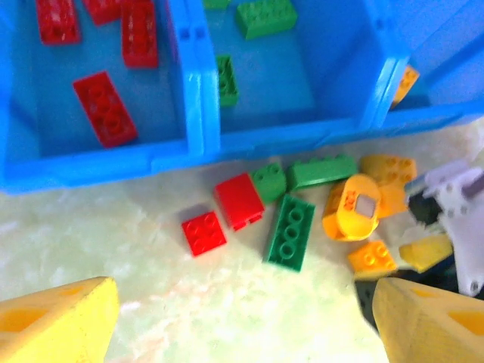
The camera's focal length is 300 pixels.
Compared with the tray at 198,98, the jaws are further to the right in the image.
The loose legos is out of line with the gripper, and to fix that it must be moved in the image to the left.
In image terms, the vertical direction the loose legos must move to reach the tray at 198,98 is up.
